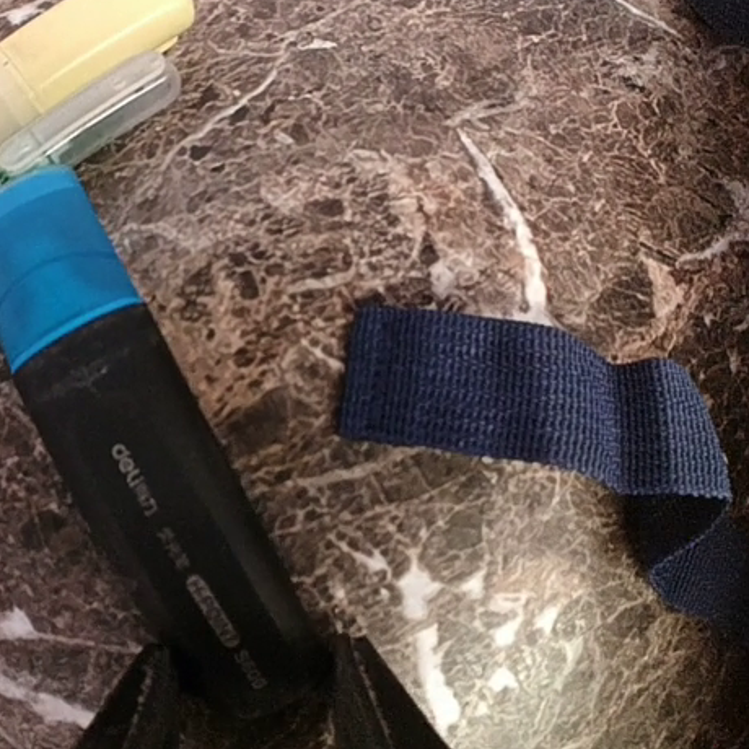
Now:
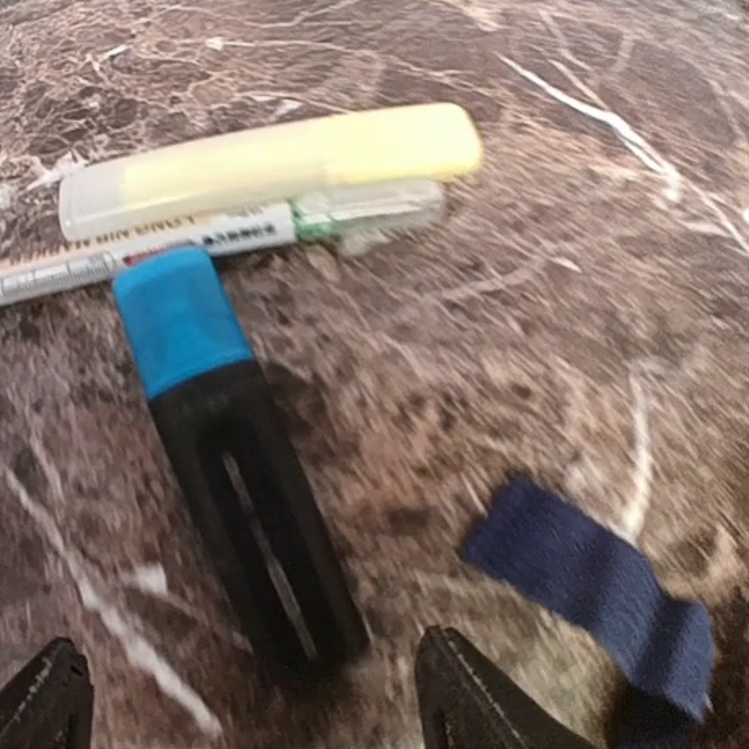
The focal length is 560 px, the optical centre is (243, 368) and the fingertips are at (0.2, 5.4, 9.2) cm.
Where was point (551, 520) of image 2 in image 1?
[430, 343]
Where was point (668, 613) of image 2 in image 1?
[626, 384]
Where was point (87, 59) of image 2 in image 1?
out of view
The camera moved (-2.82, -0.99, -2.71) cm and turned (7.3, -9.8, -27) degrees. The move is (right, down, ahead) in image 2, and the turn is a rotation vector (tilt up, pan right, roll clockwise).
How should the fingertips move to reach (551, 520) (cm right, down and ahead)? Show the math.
In image 1: (430, 343)
Lens distortion: too large to triangulate
Depth ≈ 11.3 cm
Right of the camera ≈ 7.1 cm
Down from the camera ≈ 3.5 cm
From the fingertips = (right, down, depth) - fingertips = (7.1, 3.5, 11.3) - (0.2, 5.4, 9.2) = (6.9, -1.9, 2.1) cm
Would closing now pinch that exact spot? no
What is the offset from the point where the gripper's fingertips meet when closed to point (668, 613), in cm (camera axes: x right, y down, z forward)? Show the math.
In image 1: (626, 384)
Lens distortion: too large to triangulate
Depth ≈ 9.3 cm
Right of the camera ≈ 9.7 cm
Down from the camera ≈ 5.6 cm
From the fingertips = (right, down, depth) - fingertips = (9.7, 5.6, 9.3) - (0.2, 5.4, 9.2) = (9.5, 0.2, 0.1) cm
Would closing now pinch that exact spot? no
